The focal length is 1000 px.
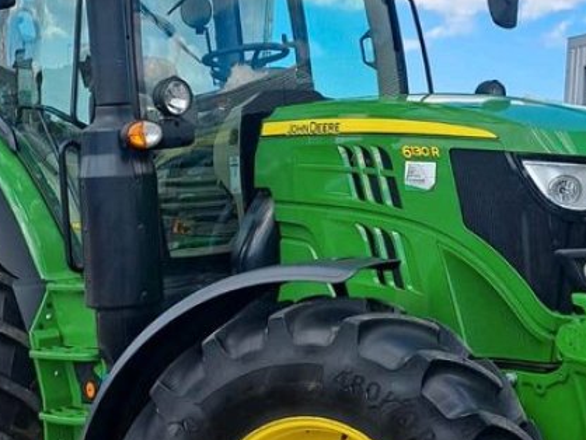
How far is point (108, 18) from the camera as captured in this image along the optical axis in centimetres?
315

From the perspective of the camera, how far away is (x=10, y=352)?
141 inches

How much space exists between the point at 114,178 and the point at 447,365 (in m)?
1.25

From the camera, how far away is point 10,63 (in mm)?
4157

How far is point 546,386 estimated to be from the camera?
276 centimetres

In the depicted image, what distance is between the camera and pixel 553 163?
2.84m

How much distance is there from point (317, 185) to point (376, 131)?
0.27m

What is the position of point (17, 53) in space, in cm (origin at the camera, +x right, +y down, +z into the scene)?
(-111, -67, 410)

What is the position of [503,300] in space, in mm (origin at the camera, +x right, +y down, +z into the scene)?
(602, 230, 2841)

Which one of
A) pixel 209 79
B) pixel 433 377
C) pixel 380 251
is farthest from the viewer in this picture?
pixel 209 79

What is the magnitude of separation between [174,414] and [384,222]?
0.83 m

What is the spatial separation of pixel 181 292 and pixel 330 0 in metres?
1.28

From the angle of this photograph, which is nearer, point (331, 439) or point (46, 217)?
point (331, 439)

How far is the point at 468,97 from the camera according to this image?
335 cm

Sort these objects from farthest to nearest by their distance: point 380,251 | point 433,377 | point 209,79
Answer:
1. point 209,79
2. point 380,251
3. point 433,377

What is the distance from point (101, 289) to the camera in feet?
10.4

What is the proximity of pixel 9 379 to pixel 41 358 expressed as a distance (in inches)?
7.8

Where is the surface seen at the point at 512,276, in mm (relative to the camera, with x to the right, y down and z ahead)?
(624, 162, 2831)

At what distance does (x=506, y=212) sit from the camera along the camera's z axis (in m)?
2.84

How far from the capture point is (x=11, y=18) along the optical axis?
4.15 metres

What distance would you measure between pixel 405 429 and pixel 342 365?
223 millimetres

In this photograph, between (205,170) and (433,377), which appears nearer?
(433,377)

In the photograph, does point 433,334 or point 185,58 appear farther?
point 185,58
